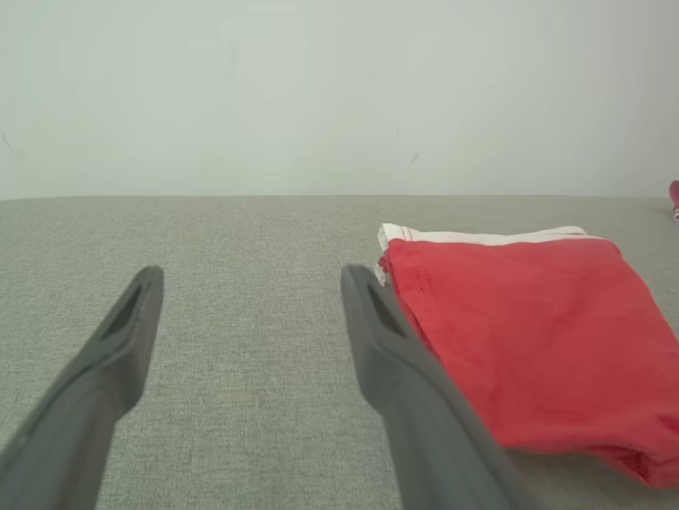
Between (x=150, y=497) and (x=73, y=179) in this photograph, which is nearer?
(x=150, y=497)

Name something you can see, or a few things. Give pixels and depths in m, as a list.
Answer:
- white waistband (493, 239): 0.320 m

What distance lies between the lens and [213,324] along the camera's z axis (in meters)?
0.270

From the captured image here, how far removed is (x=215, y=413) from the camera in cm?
21.8

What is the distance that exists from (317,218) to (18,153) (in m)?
0.460

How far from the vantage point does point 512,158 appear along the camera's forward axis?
72.1 centimetres

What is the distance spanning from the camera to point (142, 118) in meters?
0.565

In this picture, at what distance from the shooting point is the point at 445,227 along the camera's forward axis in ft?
1.418

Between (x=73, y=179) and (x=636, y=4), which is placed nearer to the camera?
(x=73, y=179)

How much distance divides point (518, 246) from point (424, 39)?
41.3 centimetres

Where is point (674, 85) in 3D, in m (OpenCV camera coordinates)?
(0.482, -0.247, 0.722)

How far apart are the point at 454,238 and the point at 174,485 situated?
226mm

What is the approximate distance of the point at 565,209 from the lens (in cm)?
52.0

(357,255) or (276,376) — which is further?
(357,255)

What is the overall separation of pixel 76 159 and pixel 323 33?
1.256 feet

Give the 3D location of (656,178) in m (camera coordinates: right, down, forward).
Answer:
(0.501, -0.122, 0.792)

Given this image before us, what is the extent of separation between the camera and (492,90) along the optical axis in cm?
66.7

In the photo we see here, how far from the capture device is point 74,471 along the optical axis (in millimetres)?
55
